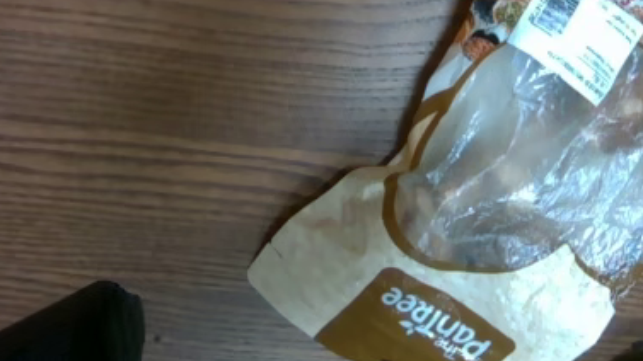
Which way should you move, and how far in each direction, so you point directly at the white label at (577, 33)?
right: 7.0 centimeters, up: 0.7 centimeters

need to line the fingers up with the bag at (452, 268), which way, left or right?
right

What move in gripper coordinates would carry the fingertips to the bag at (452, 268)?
right: 2.2 centimeters, down: 7.9 centimeters, forward: 10.2 centimeters

